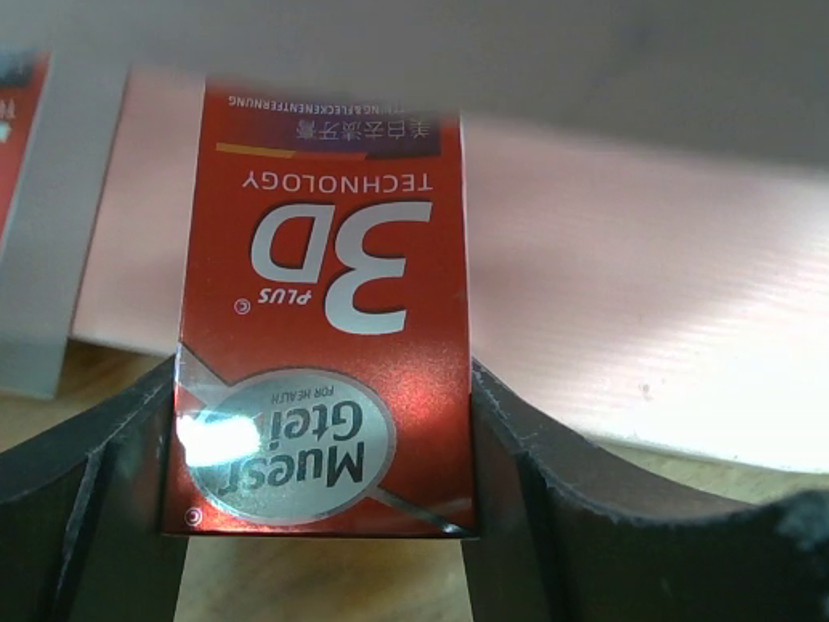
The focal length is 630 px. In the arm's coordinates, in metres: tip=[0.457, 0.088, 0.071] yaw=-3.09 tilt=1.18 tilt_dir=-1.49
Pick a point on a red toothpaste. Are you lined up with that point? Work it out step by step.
Red toothpaste: pixel (323, 388)
Where the gripper would land if lowered straight down: (328, 365)
Offset right in the image ≈ 0.002 m
Offset up in the image ≈ -0.010 m
Image right, in the arm's axes = (cos(yaw), sin(yaw)) = (cos(-3.09), sin(-3.09)) = (-0.999, -0.052)
Image up, in the arm's axes = (-sin(yaw), cos(yaw)) = (0.052, -0.999)
Move = offset right * image right + offset up * image up = 0.002 * (-0.999, -0.052) + (-0.010) * (0.052, -0.999) = (-0.003, 0.010) m
Target = tip + move = (0.457, 0.088) + (-0.003, 0.010) = (0.454, 0.098) m
Length of the move = sqrt((-0.003)^2 + 0.010^2) = 0.010 m
Lined up (within 0.02 m)? 0.010 < 0.02, so yes
